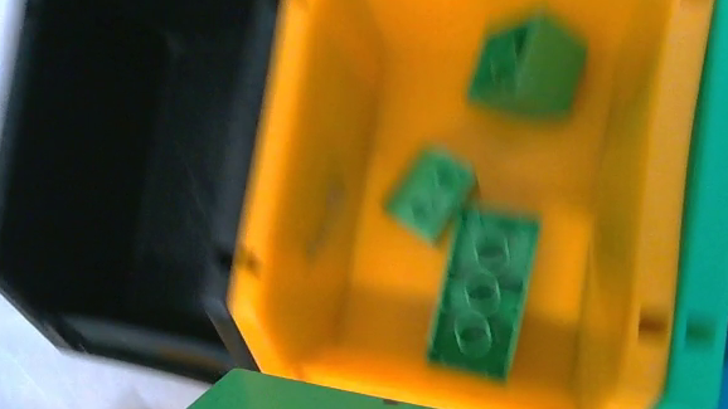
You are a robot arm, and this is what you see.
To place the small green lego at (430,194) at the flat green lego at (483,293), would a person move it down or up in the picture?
Down
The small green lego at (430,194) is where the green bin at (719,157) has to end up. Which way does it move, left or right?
Left
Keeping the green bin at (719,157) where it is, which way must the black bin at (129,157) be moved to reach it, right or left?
Right
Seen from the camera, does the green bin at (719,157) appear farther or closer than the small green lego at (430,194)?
Closer
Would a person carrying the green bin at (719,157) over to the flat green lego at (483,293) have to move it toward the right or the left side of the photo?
Left
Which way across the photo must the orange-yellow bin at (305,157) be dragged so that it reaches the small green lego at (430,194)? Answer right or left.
Right
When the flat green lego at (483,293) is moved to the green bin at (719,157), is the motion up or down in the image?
Up
